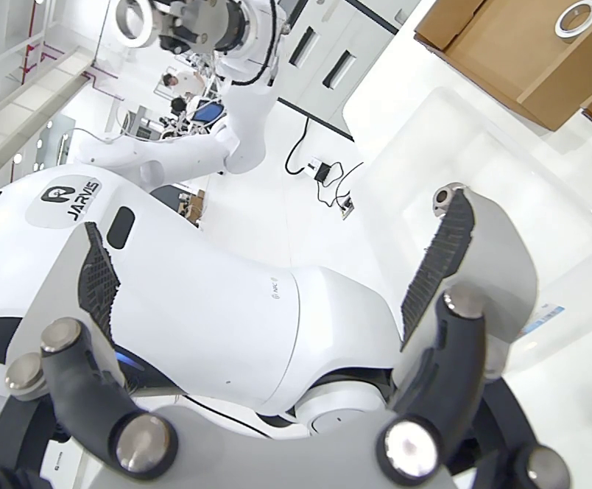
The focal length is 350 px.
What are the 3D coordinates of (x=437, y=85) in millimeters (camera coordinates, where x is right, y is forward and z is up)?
(239, 591, 273)

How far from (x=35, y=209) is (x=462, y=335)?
438 mm

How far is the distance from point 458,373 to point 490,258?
27 mm

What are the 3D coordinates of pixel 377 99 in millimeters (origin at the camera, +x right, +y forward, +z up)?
(168, 743, 312)

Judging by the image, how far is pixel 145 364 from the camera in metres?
0.41

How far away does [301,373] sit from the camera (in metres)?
0.49

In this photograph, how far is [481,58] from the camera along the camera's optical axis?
513mm

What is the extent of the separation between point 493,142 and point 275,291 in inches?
14.14

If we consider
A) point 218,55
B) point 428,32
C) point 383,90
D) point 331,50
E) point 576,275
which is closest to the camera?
point 576,275

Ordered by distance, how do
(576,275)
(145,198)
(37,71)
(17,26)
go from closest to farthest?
(576,275), (145,198), (17,26), (37,71)

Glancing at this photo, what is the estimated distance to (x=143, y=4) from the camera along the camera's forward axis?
278 millimetres

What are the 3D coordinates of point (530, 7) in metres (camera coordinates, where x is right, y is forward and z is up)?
(0.330, 0.458, 0.330)

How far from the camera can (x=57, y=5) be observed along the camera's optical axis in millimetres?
5316

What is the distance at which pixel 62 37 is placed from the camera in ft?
18.61

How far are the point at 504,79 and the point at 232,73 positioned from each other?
376 mm

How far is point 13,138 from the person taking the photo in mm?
4658

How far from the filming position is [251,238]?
10.281 feet

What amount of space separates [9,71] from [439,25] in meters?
7.04

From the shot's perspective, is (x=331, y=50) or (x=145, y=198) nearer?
(x=145, y=198)

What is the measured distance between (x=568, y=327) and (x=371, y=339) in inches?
10.38

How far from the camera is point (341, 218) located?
1.95m

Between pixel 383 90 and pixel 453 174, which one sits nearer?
pixel 453 174

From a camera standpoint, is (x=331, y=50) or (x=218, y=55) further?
(x=331, y=50)
